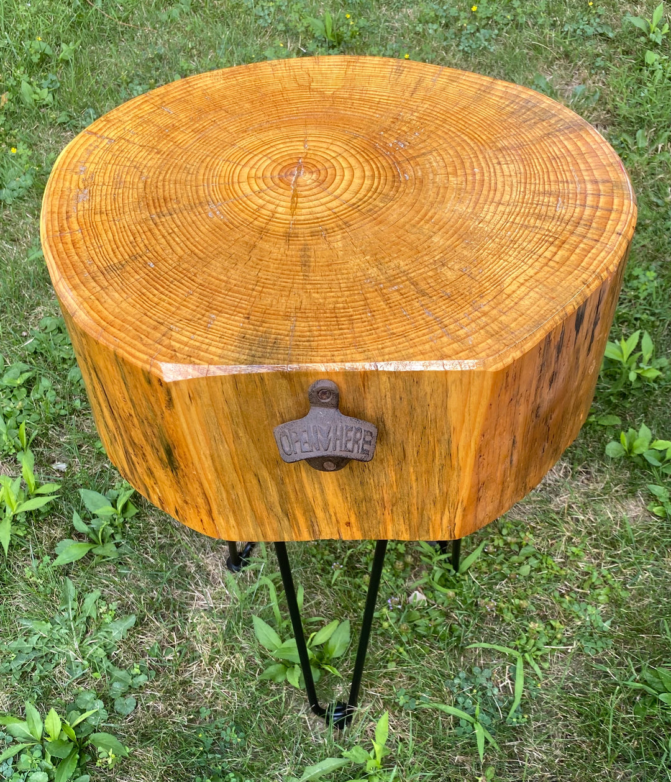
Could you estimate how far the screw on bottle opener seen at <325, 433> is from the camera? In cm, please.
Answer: Around 70.7 centimetres.
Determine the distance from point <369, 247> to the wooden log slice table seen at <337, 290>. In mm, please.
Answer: Approximately 54 millimetres.
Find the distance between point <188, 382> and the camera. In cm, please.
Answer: Approximately 71.4 centimetres.
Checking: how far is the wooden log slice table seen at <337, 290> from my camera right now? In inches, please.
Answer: Maybe 29.6 inches.
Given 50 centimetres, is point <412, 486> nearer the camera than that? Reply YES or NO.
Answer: NO
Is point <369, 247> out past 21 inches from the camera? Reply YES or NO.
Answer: YES
